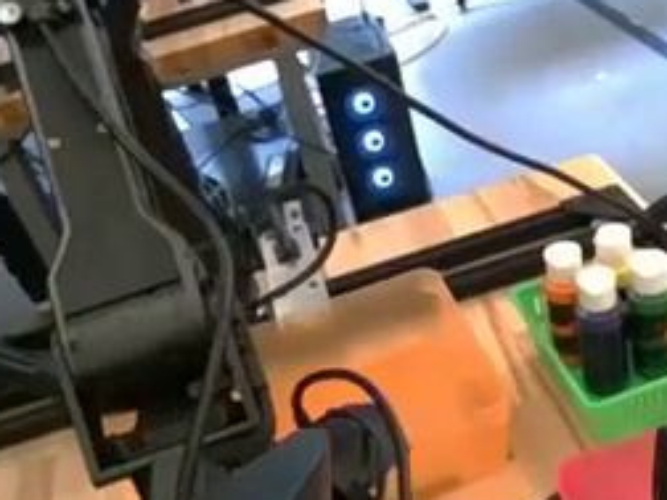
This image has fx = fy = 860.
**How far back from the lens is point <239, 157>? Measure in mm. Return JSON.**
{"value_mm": 2929}

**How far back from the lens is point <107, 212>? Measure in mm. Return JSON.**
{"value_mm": 393}

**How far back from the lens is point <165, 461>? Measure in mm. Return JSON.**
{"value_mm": 369}

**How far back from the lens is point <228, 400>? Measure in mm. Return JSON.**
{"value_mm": 384}

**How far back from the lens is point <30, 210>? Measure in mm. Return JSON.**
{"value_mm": 1800}

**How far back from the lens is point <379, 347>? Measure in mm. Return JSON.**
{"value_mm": 740}

